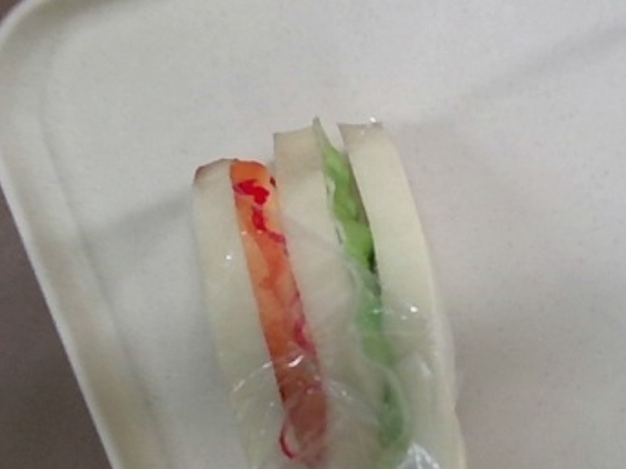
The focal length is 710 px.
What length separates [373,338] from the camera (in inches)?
5.38

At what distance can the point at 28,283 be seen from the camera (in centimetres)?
22.4

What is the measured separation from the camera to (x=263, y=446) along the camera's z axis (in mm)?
129

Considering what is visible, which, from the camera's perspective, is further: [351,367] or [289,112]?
[289,112]

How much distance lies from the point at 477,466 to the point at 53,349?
5.17 inches

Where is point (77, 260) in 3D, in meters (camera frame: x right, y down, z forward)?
(-0.066, 0.008, 0.215)

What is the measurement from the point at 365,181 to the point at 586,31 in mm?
79

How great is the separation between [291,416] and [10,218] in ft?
0.426

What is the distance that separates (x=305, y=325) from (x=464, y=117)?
0.084 metres

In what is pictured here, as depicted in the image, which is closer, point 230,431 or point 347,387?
point 347,387

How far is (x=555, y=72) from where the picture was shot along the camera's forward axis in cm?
18.8

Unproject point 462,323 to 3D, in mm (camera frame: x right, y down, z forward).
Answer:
(43, 25, 197)

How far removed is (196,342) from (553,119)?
0.120m

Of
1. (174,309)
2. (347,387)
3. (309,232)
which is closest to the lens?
(347,387)

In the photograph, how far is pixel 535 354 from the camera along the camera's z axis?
19.4 cm

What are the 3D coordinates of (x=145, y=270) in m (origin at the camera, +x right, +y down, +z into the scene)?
(-0.047, 0.011, 0.213)

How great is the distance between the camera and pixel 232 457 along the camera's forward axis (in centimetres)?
21.3

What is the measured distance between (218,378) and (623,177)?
0.424 feet

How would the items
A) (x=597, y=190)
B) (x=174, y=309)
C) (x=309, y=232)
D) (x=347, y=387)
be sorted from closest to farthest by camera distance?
(x=347, y=387) → (x=309, y=232) → (x=597, y=190) → (x=174, y=309)

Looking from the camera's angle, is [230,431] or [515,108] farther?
[230,431]

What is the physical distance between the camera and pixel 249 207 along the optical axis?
16.0 cm

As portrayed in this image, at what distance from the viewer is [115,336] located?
0.709ft

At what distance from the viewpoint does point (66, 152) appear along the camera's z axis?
0.213 m
